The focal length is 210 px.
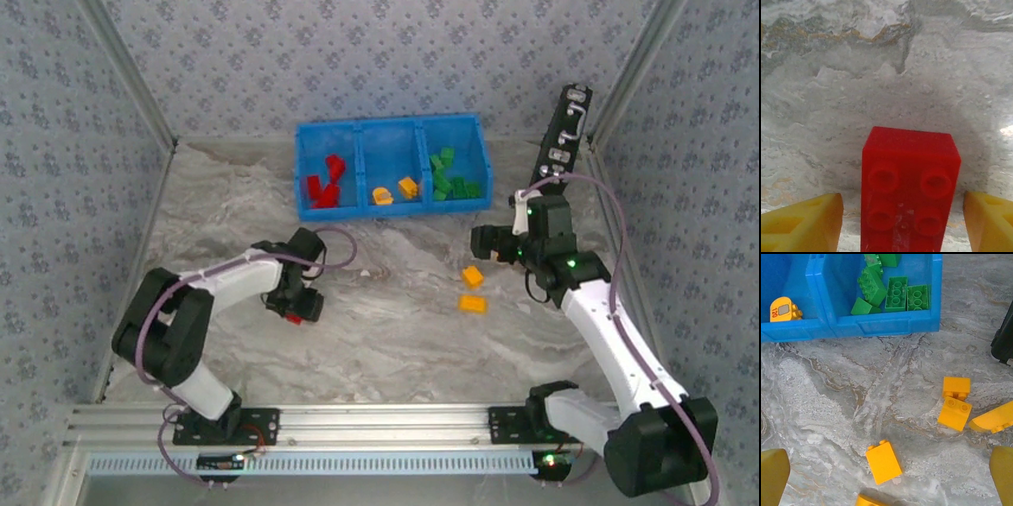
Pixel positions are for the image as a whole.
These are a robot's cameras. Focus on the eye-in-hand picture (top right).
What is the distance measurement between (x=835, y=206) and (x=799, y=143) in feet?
0.100

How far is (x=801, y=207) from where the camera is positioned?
77 mm

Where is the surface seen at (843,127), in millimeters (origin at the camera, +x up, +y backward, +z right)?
(-1, -84, -17)

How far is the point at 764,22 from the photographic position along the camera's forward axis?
0.073 meters

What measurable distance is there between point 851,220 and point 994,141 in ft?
0.250

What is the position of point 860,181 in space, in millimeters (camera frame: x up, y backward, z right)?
(-25, -93, -12)

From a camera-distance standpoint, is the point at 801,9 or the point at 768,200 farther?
the point at 768,200

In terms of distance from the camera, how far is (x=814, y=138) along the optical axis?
0.087 m

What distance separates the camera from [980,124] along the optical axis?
7.7 cm

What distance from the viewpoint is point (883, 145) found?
6.8 centimetres

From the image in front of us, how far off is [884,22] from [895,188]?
0.055 metres

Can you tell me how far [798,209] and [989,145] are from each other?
0.076m

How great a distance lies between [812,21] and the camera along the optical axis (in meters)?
0.071

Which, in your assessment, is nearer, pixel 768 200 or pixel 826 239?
pixel 826 239

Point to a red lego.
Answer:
[910,189]

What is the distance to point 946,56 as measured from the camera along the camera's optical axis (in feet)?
0.229

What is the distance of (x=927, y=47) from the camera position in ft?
0.228
